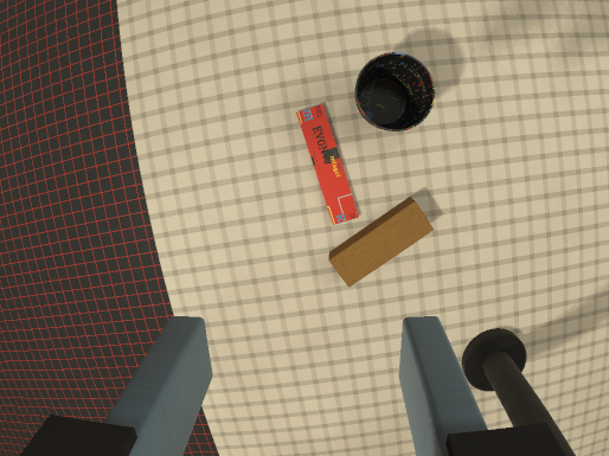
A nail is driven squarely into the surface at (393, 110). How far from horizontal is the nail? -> about 89 deg
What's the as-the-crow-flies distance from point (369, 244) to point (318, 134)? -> about 0.139 metres
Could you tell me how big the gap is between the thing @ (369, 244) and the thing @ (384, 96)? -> about 0.084 metres
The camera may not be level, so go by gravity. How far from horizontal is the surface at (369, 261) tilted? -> about 0 deg
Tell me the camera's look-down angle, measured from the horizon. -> about 78 deg
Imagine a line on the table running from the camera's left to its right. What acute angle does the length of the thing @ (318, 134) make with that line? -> about 71 deg
